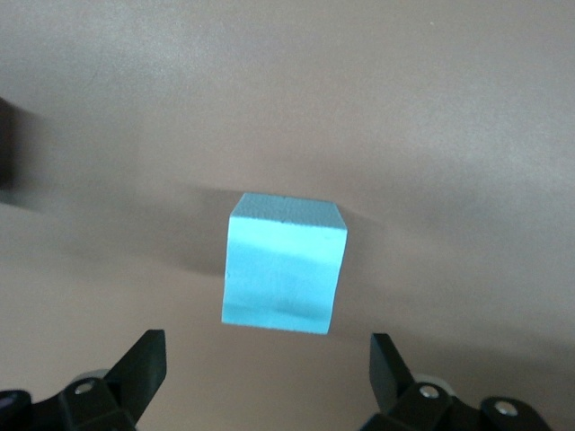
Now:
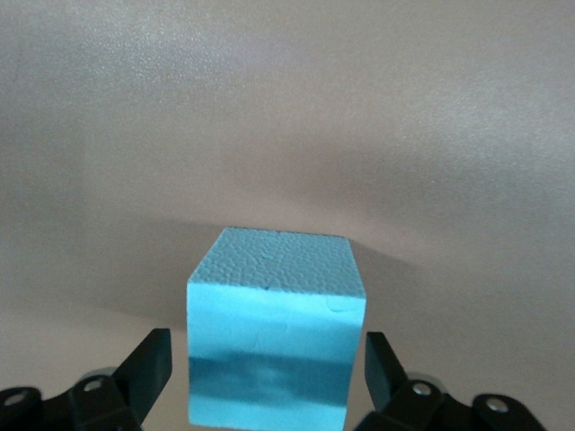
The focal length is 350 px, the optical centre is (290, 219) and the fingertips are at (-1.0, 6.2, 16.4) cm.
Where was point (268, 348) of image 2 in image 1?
[280, 264]
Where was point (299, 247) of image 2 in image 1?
[300, 205]
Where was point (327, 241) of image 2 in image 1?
[320, 203]
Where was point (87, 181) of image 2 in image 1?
[141, 154]
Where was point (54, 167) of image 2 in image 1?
[117, 142]
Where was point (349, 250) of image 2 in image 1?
[336, 209]
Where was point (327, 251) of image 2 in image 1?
[320, 208]
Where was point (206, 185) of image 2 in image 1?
[232, 160]
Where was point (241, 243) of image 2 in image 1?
[259, 201]
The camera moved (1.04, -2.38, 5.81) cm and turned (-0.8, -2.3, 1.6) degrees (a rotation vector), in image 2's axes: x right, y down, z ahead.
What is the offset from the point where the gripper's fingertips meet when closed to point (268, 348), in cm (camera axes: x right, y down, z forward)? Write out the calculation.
In image 1: (280, 264)
Lens distortion: small
Without the rotation = (280, 264) rotated by (0.8, 2.3, -1.6) degrees = (295, 259)
Parallax in y = 259 − 348 = -89 px
Pixels from centre = 259 − 219 = 40 px
Depth = (focal length × move down − pixels from centre × move ahead) / parallax = (350 × (-2.38) − 40 × 5.81) / (-89) = (-833 − 232.4) / (-89) = -1065.4 / (-89) = 12.0 cm
Right of the camera = (x − centre x) × depth / focal length = (268 − 290) × 12.0 / 350 = -0.8 cm
Down from the camera = (y − centre y) × depth / focal length = (348 − 219) × 12.0 / 350 = 4.4 cm
From the fingertips = (right, down, depth) − fingertips = (-0.8, 4.4, 12.0) − (-1.0, 6.2, 16.4) = (0.2, -1.8, -4.4) cm
If I closed now, would that point be between the fingertips? no
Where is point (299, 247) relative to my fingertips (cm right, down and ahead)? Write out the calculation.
In image 1: (300, 205)
Lens distortion: small
Without the rotation = (300, 205) rotated by (0.8, 2.3, -1.6) degrees = (314, 200)
Parallax in y = 200 − 247 = -47 px
Pixels from centre = 200 − 219 = -19 px
Depth = (focal length × move down − pixels from centre × move ahead) / parallax = (350 × (-2.38) − (-19) × 5.81) / (-47) = (-833 − (-110.39)) / (-47) = -722.61 / (-47) = 15.4 cm
Right of the camera = (x − centre x) × depth / focal length = (299 − 290) × 15.4 / 350 = 0.4 cm
Down from the camera = (y − centre y) × depth / focal length = (247 − 219) × 15.4 / 350 = 1.2 cm
From the fingertips = (right, down, depth) − fingertips = (0.4, 1.2, 15.4) − (-1.0, 6.2, 16.4) = (1.4, -5.0, -1.0) cm
If I closed now, would that point be between the fingertips? no
